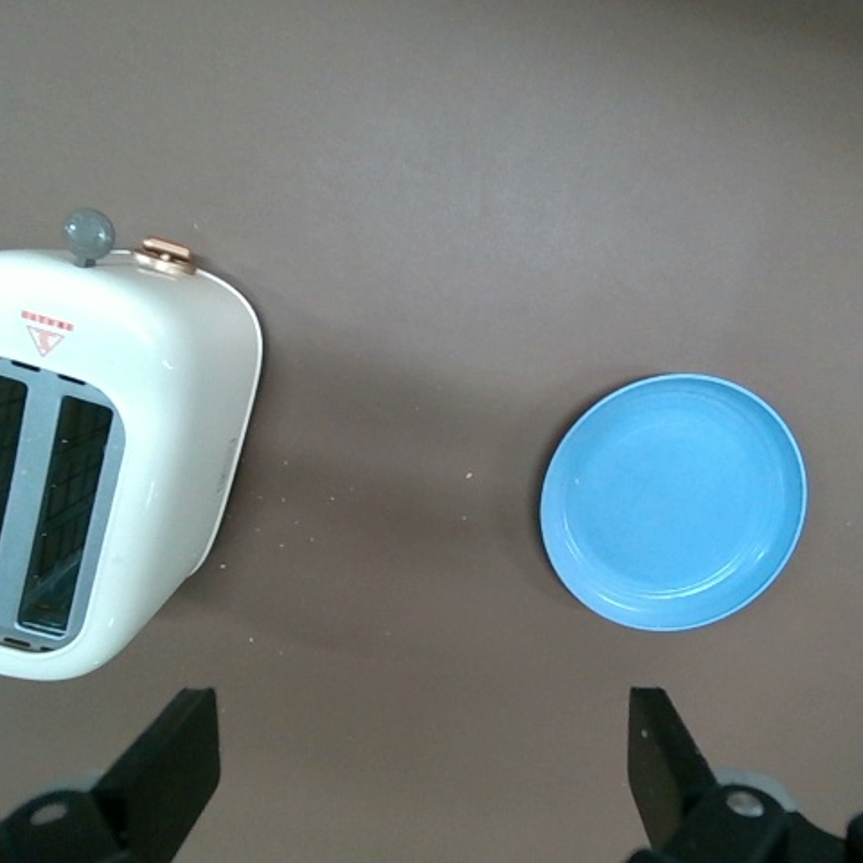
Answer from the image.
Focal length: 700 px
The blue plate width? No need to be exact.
Approximately 20 centimetres
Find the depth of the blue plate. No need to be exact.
Approximately 53 centimetres
